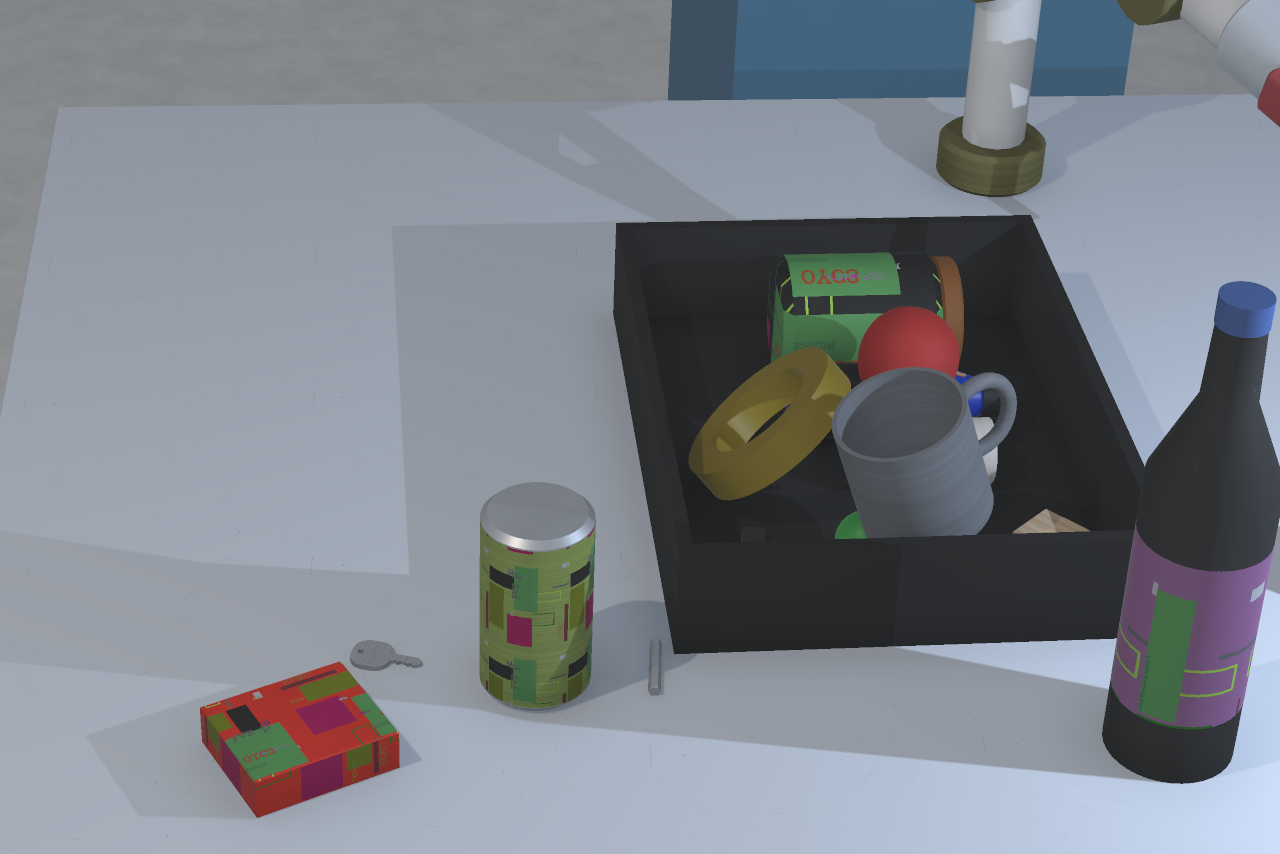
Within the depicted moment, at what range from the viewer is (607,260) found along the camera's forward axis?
80.58 inches

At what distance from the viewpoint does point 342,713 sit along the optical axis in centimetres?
155.0

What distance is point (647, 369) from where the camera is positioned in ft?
5.83

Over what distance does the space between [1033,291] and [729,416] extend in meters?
0.27

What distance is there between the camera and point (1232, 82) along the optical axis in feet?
13.30

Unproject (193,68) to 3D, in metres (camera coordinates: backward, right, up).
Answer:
(-3.975, -0.648, 0.520)

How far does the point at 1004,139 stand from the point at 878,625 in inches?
24.12

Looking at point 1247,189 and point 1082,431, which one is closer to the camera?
point 1082,431

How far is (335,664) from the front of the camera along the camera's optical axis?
1587 mm

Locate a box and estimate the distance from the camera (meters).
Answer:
[299,738], 1.531 meters

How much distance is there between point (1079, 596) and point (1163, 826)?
0.573ft

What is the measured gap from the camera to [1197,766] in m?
1.56

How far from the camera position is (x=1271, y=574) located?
5.706 ft

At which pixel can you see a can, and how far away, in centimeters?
(536, 595), 155.0 centimeters

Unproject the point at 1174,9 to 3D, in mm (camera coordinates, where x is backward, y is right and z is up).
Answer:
(-1796, 351, 274)

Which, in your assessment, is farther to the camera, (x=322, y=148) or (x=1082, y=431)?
(x=322, y=148)

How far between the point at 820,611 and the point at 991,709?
0.384 feet

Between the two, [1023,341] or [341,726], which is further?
[1023,341]

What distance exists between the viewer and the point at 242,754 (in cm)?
151.8
